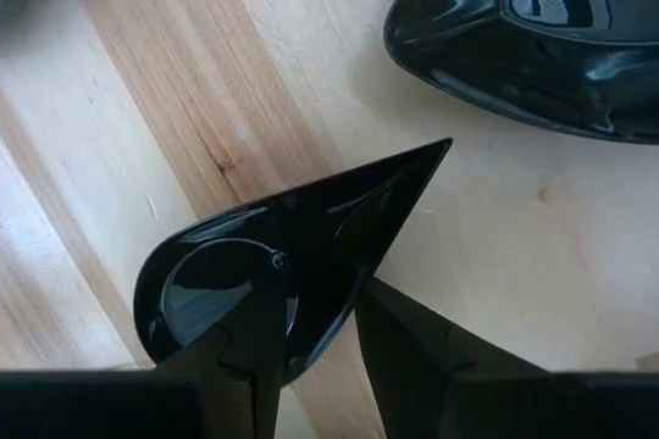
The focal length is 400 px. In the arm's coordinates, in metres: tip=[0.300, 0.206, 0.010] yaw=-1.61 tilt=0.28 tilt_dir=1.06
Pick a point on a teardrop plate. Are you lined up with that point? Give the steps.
Teardrop plate: at (259, 281)
Spot straight below the gripper: (321, 288)
Offset right in the image: about -0.013 m
Offset up in the image: about 0.005 m
Image right, in the arm's axes = (cos(yaw), sin(yaw)) = (cos(-1.61), sin(-1.61)) = (-0.039, -0.999)
Image up, in the arm's axes = (-sin(yaw), cos(yaw)) = (0.999, -0.039)
Move = offset right * image right + offset up * image up = -0.013 * (-0.039, -0.999) + 0.005 * (0.999, -0.039) = (0.006, 0.013) m
Goal = tip + move = (0.300, 0.206) + (0.006, 0.013) = (0.306, 0.219) m
Distance to move = sqrt(0.006^2 + 0.013^2) = 0.014 m
Lined up (within 0.02 m)? 0.014 < 0.02, so yes
